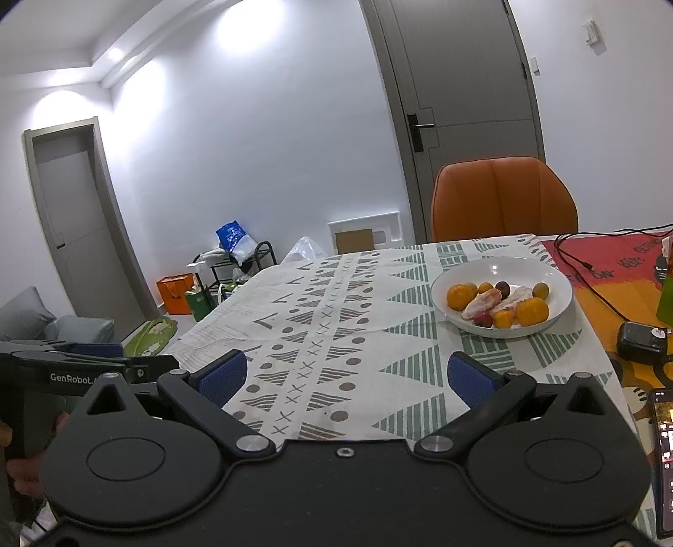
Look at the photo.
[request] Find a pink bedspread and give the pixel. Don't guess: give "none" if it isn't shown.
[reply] none
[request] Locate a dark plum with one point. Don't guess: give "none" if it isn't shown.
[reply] (503, 288)
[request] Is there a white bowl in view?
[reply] Yes
